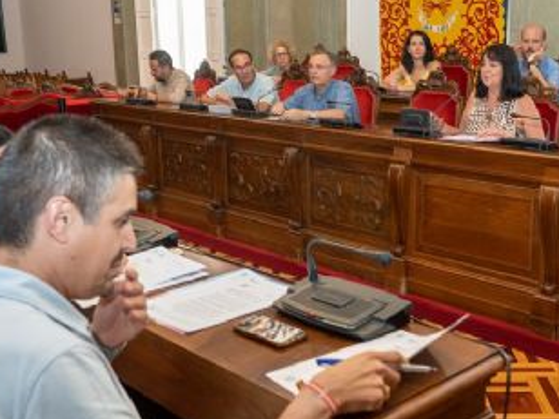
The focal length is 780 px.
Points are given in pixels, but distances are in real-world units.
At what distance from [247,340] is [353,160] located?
269 centimetres

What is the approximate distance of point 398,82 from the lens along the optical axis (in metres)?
6.52

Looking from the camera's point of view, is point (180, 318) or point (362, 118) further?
point (362, 118)

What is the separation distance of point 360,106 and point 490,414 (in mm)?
4387

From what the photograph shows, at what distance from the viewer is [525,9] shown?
6.04 meters

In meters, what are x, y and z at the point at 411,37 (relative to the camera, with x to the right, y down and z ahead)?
(1.11, -1.45, 6.44)

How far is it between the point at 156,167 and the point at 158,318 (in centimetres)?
416

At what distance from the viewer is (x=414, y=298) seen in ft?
12.7

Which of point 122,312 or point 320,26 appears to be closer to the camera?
point 122,312

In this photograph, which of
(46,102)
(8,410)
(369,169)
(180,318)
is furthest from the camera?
(46,102)

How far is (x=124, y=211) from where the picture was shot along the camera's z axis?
1.12 m

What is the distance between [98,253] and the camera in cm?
112

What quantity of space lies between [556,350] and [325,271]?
142cm

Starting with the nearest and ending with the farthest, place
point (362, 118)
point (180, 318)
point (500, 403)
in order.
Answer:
point (180, 318) → point (500, 403) → point (362, 118)

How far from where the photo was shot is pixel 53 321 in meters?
1.05

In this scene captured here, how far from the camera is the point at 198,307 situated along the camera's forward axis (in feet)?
5.47

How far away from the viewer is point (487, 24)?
6.38 meters

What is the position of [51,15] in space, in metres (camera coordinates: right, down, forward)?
(-3.52, -3.02, 12.31)

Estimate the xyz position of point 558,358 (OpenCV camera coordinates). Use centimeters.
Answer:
(120, 64, 327)

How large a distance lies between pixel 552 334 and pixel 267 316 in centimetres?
212

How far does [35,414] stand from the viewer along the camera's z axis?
3.14ft

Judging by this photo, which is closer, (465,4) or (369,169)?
(369,169)

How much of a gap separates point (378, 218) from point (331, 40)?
13.3 feet
